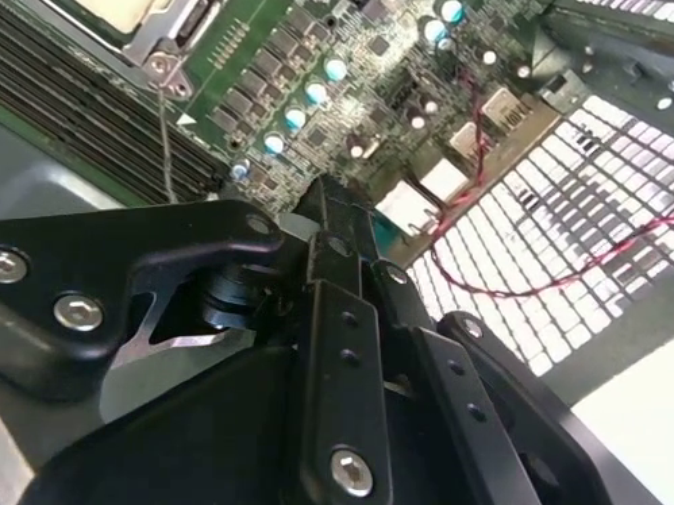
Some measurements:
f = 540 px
Operator: Say whether the point at (523,107) is located less than 45cm from the camera that shot this.
Robot: Yes.
Operator: Is the point at (539,19) nearer to the camera than the point at (232,394), or the other way round?
Robot: The point at (232,394).
Operator: Nearer to camera: the point at (561,2), or the point at (22,255)?
Robot: The point at (22,255).
Operator: Estimate the distance between the camera and the point at (189,390). No need to be exact.
Robot: Approx. 7cm.
Operator: Checking: how far is the point at (369,478) from my camera right now? No need to be exact.
Robot: Approx. 6cm.
